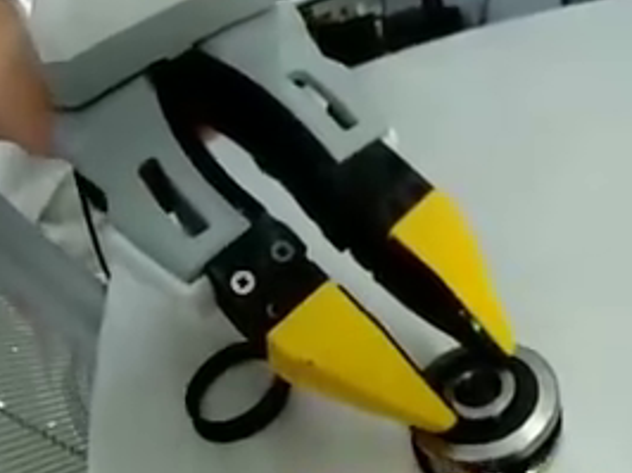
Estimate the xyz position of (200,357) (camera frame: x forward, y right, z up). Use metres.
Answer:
(0.219, -0.054, -0.052)

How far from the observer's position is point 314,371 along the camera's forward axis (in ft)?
0.378

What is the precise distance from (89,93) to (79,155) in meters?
0.016

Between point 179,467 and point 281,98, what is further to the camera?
point 179,467

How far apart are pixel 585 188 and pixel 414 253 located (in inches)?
5.58

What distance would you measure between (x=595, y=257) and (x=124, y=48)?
0.587 ft

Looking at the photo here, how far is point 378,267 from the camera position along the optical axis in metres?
0.141

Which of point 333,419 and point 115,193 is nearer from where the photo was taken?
point 115,193

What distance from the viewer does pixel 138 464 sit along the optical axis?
177mm

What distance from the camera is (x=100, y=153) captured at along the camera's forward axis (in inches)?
4.92

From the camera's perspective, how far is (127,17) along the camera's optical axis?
4.05 inches

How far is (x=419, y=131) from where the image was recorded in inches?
13.71

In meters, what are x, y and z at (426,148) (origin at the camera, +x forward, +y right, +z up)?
(0.320, 0.071, 0.057)

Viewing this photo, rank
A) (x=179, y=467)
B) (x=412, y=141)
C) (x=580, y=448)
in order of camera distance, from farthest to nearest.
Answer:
1. (x=412, y=141)
2. (x=179, y=467)
3. (x=580, y=448)

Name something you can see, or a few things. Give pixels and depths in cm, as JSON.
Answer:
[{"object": "wheel", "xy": [488, 400], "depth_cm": 12.0}]

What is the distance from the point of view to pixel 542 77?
14.83 inches

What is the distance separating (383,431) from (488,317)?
0.174 ft

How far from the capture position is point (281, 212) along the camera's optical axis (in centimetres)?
31.1
